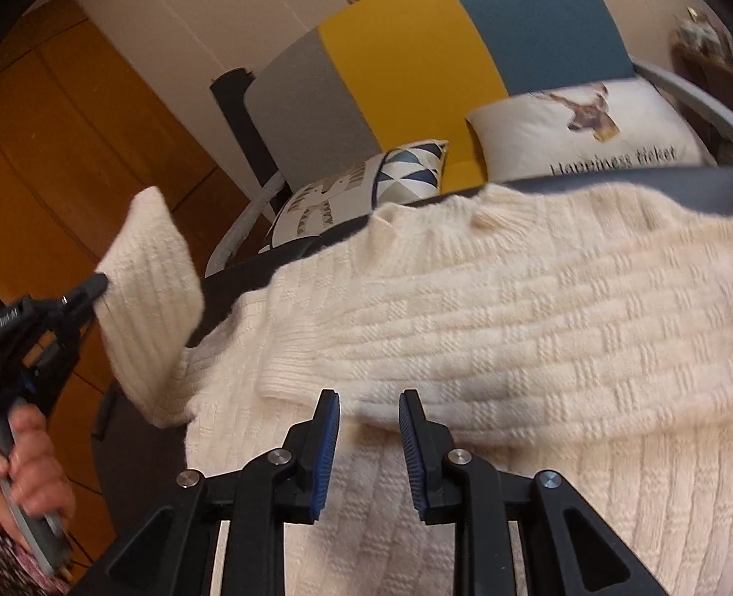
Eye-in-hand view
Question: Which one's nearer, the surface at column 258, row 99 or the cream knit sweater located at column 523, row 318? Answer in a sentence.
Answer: The cream knit sweater located at column 523, row 318 is closer.

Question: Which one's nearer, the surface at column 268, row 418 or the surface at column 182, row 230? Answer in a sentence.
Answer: The surface at column 268, row 418 is closer.

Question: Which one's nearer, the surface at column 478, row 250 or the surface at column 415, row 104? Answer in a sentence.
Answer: The surface at column 478, row 250 is closer.

